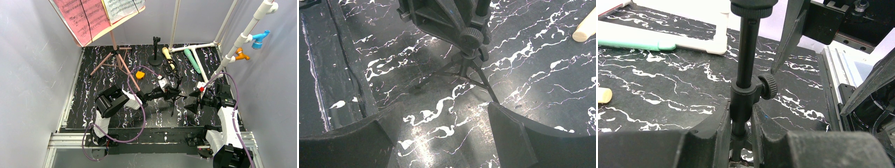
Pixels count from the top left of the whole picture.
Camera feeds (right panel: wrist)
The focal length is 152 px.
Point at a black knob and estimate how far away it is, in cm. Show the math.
Position in the image: (769, 87)
Edges: (765, 73), (770, 98)
Size in the image = sqrt((770 - 765)^2 + (98 - 73)^2) = 25 px
True size: about 2.2 cm
Distance from the camera = focal length * true size / size in the image = 152 * 2.2 / 25 = 13.4 cm
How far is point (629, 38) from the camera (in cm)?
35.1
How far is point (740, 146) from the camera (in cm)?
13.7
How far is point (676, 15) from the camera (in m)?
0.52
